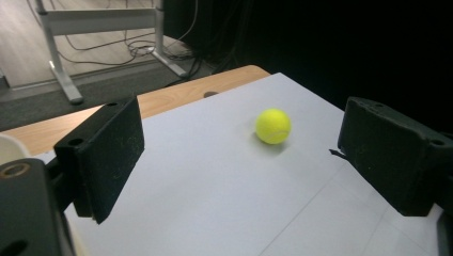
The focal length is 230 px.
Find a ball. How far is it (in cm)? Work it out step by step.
Position in the image: (272, 126)
Endpoints: (254, 126), (291, 126)
Apparent size = 291 - 254 = 37 px
Physical size ~ 6.5 cm
Distance = focal length * physical size / apparent size = 230 * 6.5 / 37 = 40.4 cm
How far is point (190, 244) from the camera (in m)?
0.280
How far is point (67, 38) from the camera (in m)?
2.010
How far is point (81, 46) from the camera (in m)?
1.965
